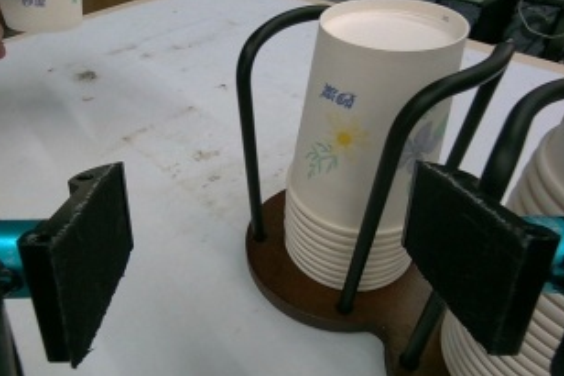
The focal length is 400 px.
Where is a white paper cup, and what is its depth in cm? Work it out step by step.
Location: (46, 11)
Edges: (2, 11), (81, 11)
Apparent size = 81 − 2 = 79 px
Actual size ≈ 5.2 cm
Depth = focal length × actual size / apparent size = 400 × 5.2 / 79 = 26.3 cm
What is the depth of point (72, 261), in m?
0.075
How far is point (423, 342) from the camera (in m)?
0.162
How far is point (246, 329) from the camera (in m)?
0.207
